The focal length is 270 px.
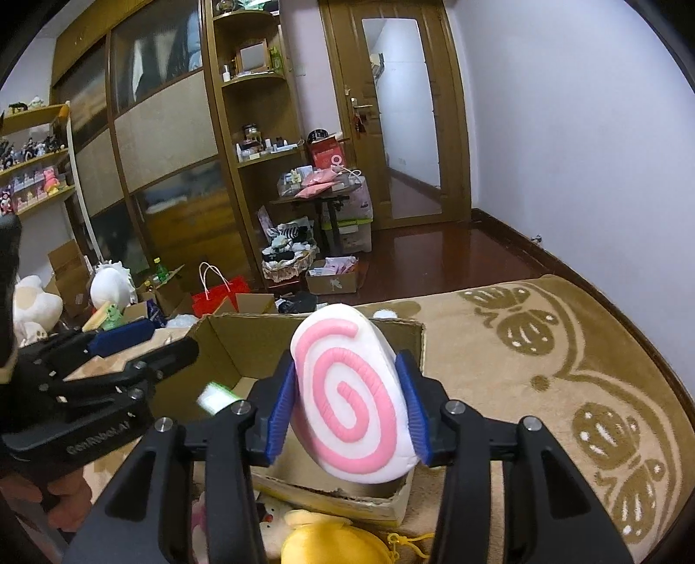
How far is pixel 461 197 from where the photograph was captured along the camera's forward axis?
1862 mm

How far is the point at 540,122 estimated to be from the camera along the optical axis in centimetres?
89.8

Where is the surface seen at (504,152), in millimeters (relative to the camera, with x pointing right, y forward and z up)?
(1000, 1327, 867)

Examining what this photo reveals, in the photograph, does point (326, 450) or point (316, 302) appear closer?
point (326, 450)

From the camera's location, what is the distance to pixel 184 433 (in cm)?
6.5

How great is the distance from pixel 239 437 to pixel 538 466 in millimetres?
84

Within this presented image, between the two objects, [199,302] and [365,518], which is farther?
[199,302]

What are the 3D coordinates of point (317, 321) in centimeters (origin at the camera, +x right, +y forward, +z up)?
(-1.2, 10.8, -1.3)

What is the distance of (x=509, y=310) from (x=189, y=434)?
406 millimetres

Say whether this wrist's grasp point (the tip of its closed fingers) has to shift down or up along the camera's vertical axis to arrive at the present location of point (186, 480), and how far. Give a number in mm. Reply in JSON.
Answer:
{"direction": "down", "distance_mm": 20}

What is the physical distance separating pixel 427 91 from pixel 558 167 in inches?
42.88

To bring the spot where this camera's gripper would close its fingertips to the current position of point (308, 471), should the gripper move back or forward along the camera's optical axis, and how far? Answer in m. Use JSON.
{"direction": "forward", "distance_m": 0.080}

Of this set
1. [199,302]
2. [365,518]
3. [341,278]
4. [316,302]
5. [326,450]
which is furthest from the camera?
[341,278]

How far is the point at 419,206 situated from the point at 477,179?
20.47 inches

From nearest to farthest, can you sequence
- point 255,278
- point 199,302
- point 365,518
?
1. point 365,518
2. point 199,302
3. point 255,278

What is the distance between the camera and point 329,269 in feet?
4.190

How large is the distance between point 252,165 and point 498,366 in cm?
140.0

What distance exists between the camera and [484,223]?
1809mm

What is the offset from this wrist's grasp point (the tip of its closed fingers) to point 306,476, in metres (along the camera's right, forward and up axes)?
(-0.039, 0.076, -0.140)

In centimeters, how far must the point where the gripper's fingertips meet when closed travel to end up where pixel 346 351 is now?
3.2

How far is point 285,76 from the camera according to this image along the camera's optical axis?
106.2 centimetres

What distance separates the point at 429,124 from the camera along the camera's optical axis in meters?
1.605

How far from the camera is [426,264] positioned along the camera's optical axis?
4.873ft

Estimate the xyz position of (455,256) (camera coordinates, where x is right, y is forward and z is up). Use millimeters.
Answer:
(654, 1516, 191)

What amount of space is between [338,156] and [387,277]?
80.6 centimetres

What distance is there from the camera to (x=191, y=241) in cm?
135.9

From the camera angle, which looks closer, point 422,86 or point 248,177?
point 248,177
